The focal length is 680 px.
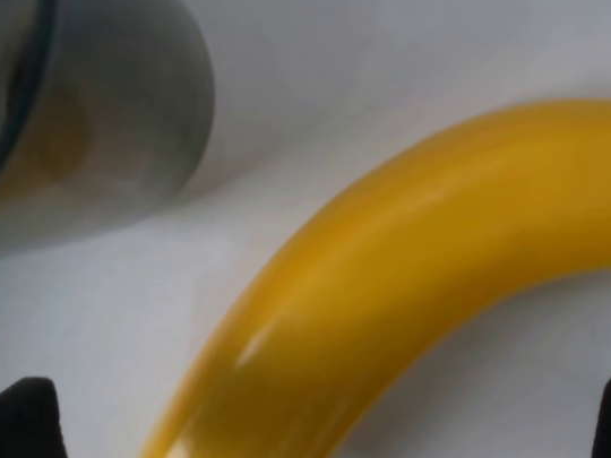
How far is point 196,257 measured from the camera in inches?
6.59

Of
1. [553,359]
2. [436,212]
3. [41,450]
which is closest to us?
[41,450]

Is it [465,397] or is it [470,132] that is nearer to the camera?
[470,132]

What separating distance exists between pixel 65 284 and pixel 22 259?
12 millimetres

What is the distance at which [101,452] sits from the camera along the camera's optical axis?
0.17 m

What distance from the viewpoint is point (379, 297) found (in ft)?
0.43

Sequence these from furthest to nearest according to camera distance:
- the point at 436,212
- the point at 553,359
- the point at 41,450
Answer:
the point at 553,359 > the point at 436,212 > the point at 41,450

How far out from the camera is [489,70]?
162mm

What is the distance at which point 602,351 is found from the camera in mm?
162

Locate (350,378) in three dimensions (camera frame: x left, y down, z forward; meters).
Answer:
(-0.009, 0.029, 0.135)

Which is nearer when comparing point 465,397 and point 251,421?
point 251,421

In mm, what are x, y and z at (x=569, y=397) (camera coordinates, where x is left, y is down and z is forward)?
(-62, 40, 162)

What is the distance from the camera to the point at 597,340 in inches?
6.36

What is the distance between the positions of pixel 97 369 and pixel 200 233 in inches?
1.67

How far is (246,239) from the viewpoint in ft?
0.55

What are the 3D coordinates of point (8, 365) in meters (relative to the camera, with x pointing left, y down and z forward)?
(0.074, 0.034, 0.171)

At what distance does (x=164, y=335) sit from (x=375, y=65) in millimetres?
83

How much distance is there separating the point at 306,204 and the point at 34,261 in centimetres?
6.9

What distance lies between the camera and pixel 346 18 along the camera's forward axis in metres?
0.16

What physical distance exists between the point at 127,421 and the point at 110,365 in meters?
0.01

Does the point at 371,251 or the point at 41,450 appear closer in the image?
the point at 41,450

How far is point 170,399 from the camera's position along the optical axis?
0.553ft

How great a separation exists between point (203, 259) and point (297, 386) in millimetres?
47
